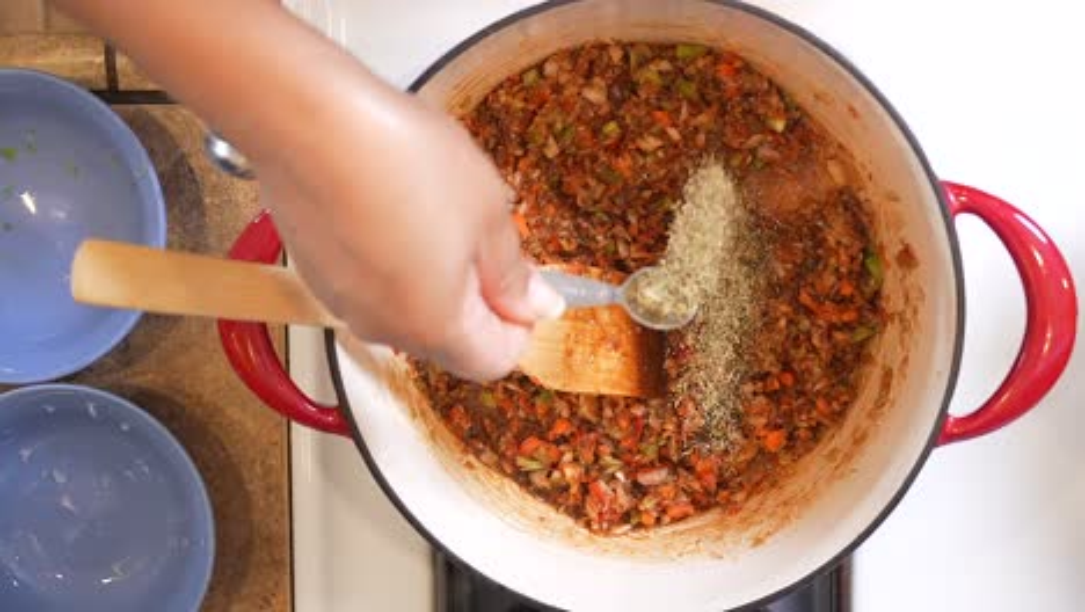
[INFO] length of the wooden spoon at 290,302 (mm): 246
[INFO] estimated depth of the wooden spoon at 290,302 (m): 0.685
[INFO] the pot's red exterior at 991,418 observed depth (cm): 76.4
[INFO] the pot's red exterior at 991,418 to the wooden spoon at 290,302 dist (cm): 32.5
